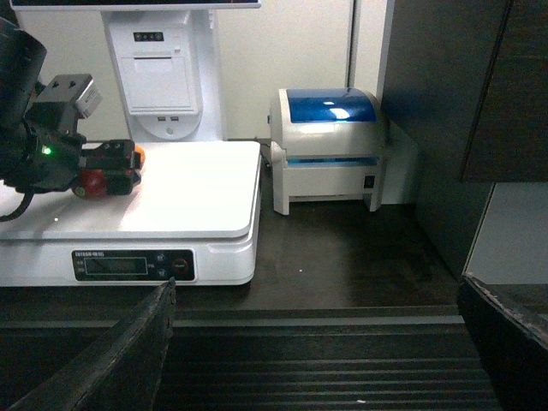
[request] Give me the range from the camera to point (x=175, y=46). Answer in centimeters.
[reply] 55.5
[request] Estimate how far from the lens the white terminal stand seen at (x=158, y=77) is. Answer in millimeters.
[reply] 578
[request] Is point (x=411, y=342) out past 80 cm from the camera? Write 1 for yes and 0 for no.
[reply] 0
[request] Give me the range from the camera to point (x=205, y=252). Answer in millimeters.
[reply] 365
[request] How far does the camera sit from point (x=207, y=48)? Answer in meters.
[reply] 0.599
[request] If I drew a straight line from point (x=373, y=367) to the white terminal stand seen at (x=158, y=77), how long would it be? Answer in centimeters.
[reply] 54.9
